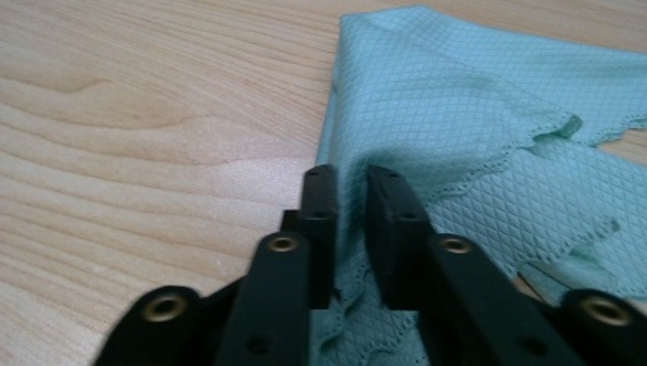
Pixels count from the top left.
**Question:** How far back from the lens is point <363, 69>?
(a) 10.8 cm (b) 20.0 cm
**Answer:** (a) 10.8 cm

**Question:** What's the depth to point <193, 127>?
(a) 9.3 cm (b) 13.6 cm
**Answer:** (b) 13.6 cm

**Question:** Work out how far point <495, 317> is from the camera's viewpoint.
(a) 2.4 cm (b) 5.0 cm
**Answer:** (b) 5.0 cm

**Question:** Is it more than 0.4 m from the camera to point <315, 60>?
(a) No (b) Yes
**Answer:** (a) No

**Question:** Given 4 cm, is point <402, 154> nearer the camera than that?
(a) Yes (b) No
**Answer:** (b) No

